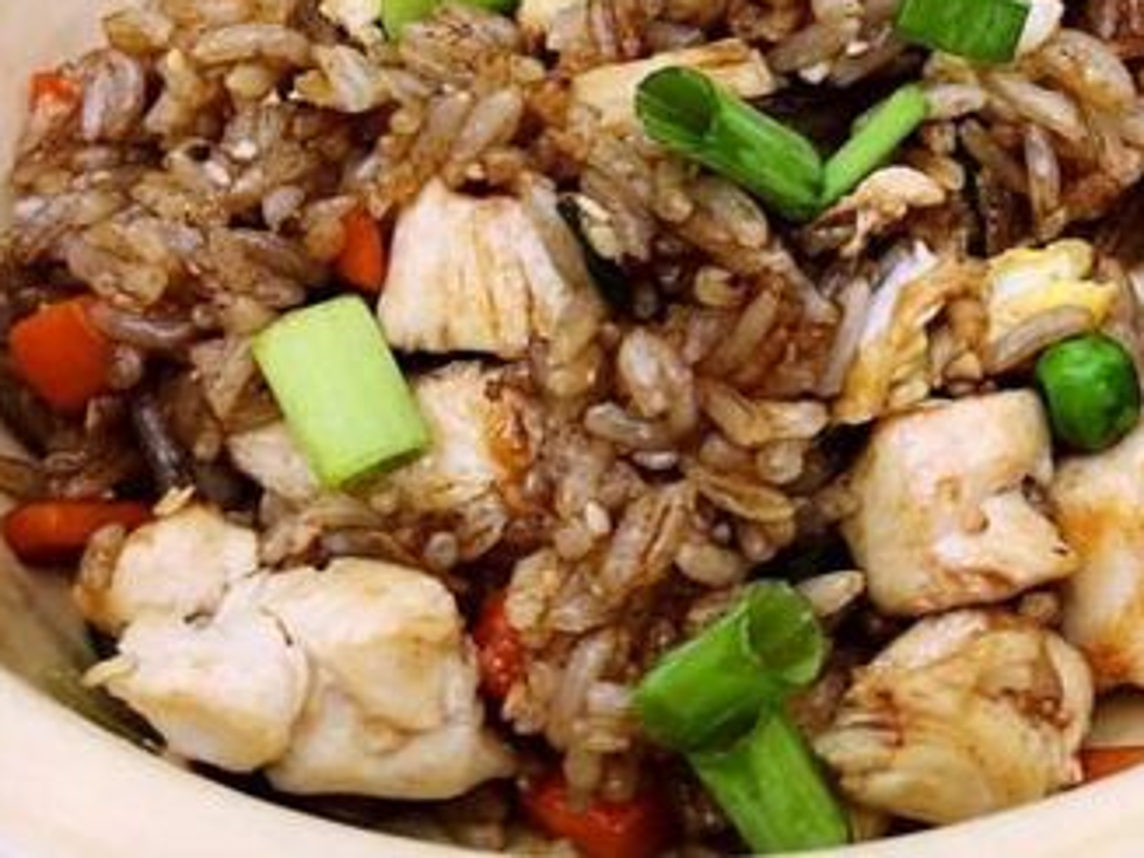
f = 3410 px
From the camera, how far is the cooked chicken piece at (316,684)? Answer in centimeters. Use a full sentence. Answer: The depth of the cooked chicken piece at (316,684) is 25 cm.
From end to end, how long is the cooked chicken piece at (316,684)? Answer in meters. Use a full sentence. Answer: The overall length of the cooked chicken piece at (316,684) works out to 0.03 m.
